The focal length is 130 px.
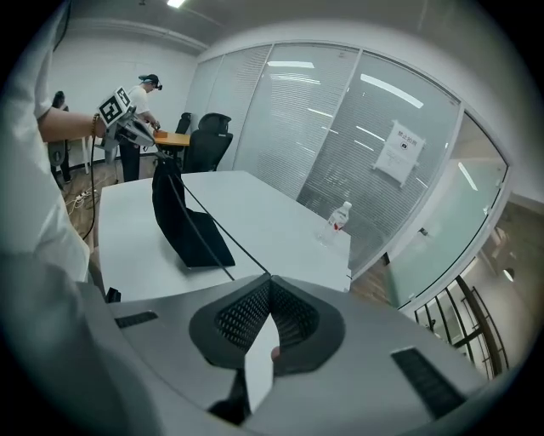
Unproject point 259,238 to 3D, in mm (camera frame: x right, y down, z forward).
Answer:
(-52, 87, 475)

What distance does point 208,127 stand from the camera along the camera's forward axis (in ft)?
2.753

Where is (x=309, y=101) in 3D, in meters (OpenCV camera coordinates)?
(0.370, -1.151, 1.044)

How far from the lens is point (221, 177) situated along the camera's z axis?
807 mm

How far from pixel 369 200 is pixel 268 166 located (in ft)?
3.842

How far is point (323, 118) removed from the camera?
1040mm

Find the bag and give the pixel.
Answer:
(183,221)

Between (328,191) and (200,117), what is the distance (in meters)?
2.690

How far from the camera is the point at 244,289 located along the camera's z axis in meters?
0.082

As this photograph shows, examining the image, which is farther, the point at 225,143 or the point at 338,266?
the point at 225,143

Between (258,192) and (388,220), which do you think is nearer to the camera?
(258,192)

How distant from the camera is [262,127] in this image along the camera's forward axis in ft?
4.626

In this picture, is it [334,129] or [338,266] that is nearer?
[338,266]

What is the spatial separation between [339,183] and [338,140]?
0.415 metres

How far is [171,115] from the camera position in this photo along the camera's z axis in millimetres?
2070

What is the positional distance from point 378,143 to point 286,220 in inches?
43.18

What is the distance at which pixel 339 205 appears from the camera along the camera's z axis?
1.225 metres

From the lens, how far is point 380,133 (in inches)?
32.35

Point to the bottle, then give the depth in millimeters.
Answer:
[340,218], 491 millimeters
